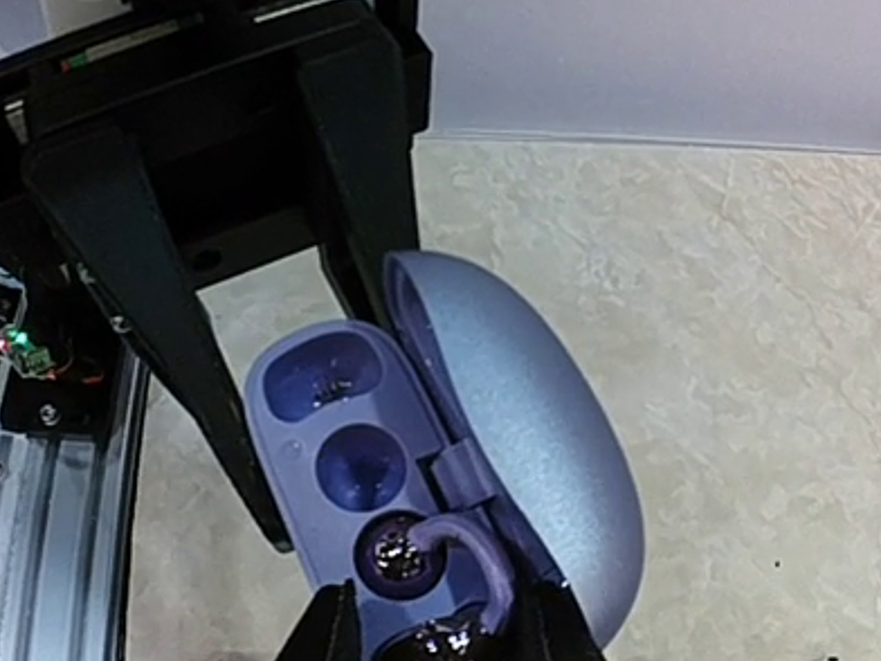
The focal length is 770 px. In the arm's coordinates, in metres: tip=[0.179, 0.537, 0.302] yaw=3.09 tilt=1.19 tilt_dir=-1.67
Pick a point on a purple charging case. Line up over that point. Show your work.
Purple charging case: at (466, 414)
Going straight down, the gripper lands at: (437, 616)
Offset right in the image: about 0.002 m
Offset up in the image: about 0.020 m
Image right, in the arm's axes = (cos(yaw), sin(yaw)) = (cos(3.09), sin(3.09)) = (-0.999, 0.052)
Image up, in the arm's axes = (-sin(yaw), cos(yaw)) = (-0.052, -0.999)
Move = offset right * image right + offset up * image up = 0.002 * (-0.999, 0.052) + 0.020 * (-0.052, -0.999) = (-0.003, -0.020) m
Goal = tip + move = (0.179, 0.537) + (-0.003, -0.020) = (0.176, 0.517) m
Distance to move = sqrt((-0.003)^2 + (-0.020)^2) = 0.02022 m
Lined up already (within 0.02 m)? 0.02022 >= 0.02, so no
